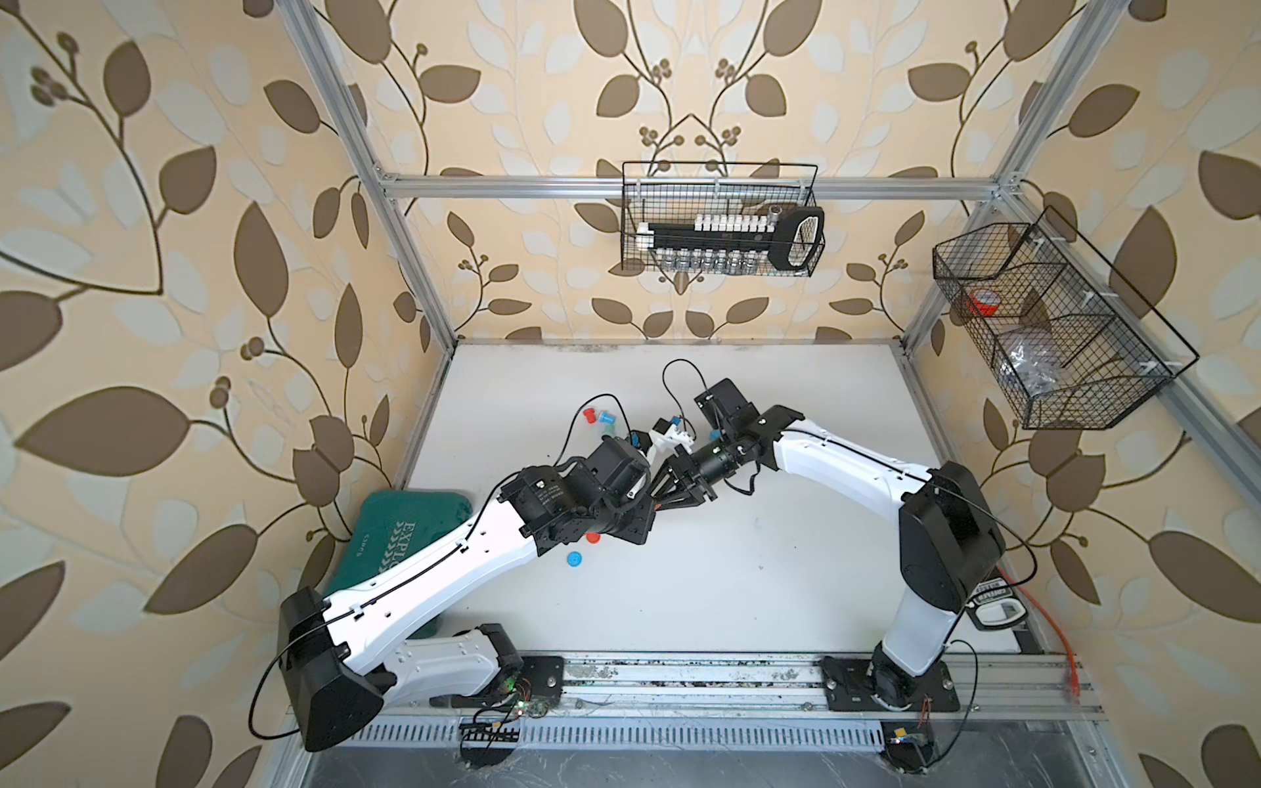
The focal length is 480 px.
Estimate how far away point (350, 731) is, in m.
0.43
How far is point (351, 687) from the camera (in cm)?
39.1
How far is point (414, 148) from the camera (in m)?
0.89
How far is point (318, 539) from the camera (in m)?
0.81
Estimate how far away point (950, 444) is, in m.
1.09
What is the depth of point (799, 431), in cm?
61.9
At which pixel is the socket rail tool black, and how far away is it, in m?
(789, 236), 0.846 m
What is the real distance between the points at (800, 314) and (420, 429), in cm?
94.8
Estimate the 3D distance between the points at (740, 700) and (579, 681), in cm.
25.3
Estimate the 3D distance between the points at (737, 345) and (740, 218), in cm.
45.0
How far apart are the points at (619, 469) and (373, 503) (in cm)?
60.6
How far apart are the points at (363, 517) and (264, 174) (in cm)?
57.4
